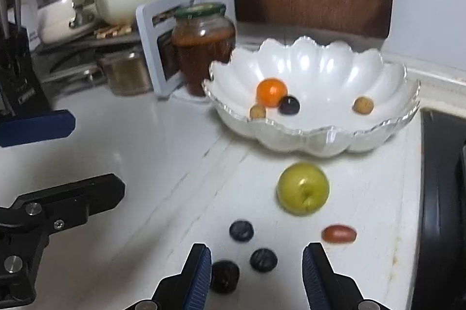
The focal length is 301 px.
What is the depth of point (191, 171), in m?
0.343
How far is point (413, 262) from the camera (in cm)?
23.1
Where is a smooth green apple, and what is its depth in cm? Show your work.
Location: (302, 195)
Opposite edges: (283, 208), (321, 170)
Size in pixels = sqrt((321 - 283)^2 + (208 - 170)^2) = 54 px
Physical size ≈ 5.0 cm
Distance = focal length * physical size / size in pixels = 301 * 5.0 / 54 = 27.9 cm
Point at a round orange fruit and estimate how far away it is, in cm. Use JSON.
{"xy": [271, 91], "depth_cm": 40.3}
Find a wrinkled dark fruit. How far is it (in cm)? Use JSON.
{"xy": [224, 276], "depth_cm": 21.7}
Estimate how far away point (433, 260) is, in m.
0.224
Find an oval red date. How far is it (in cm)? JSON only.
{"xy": [339, 233], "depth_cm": 24.9}
